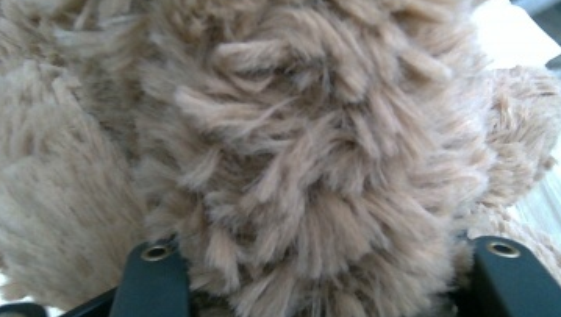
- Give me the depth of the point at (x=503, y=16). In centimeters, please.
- 39.3 cm
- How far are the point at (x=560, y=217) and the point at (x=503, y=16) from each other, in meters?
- 0.237 m
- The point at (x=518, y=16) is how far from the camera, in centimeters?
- 40.4 cm
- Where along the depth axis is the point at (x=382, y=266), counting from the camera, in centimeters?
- 6.2 cm
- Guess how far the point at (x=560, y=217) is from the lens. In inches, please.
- 11.7 in
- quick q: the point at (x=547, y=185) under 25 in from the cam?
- Yep
